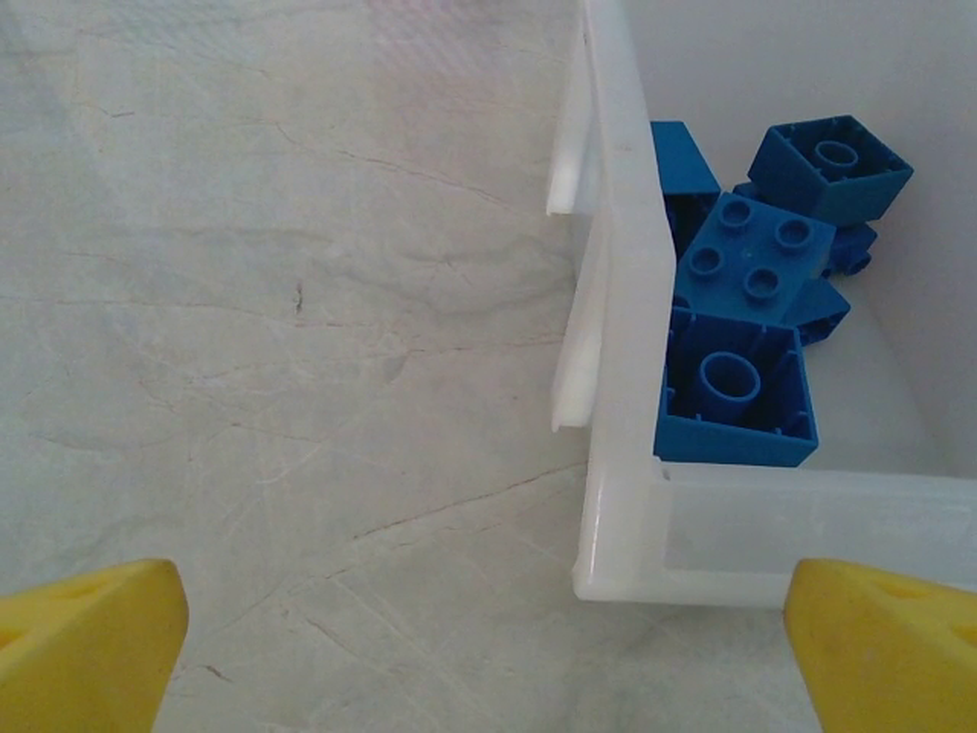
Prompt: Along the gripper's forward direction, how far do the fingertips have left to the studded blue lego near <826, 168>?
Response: approximately 122 mm

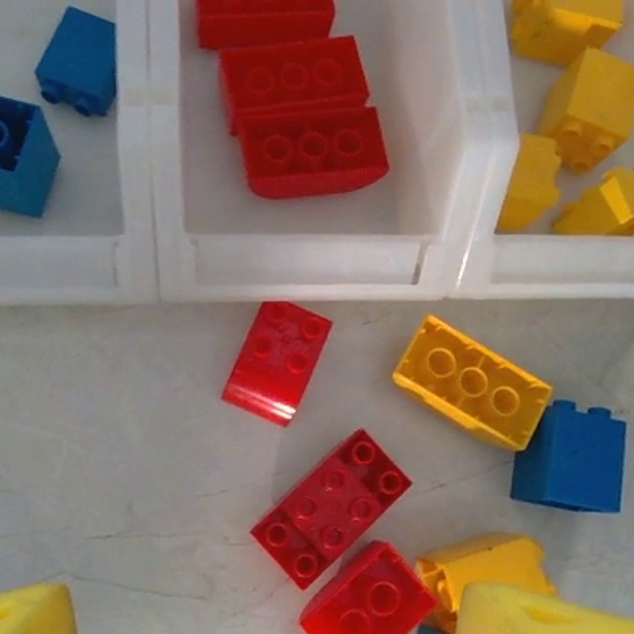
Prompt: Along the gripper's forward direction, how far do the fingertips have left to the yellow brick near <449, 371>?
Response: approximately 172 mm

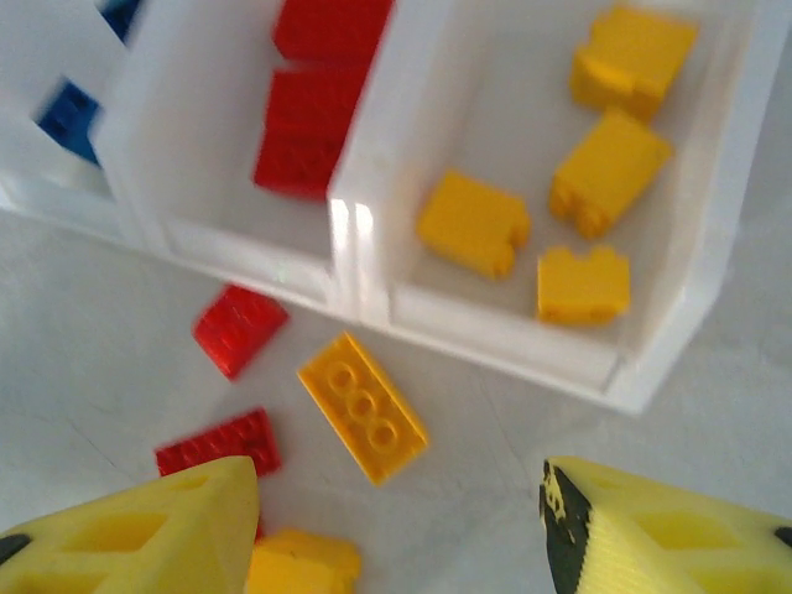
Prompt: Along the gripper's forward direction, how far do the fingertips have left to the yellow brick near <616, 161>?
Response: approximately 137 mm

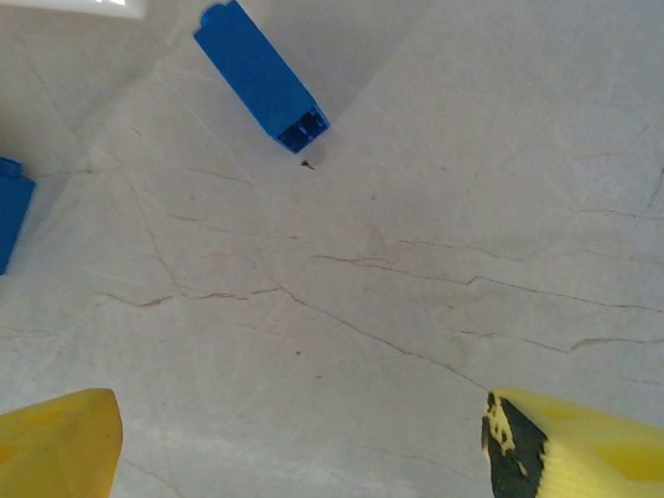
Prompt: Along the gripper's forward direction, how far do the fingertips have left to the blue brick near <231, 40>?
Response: approximately 74 mm

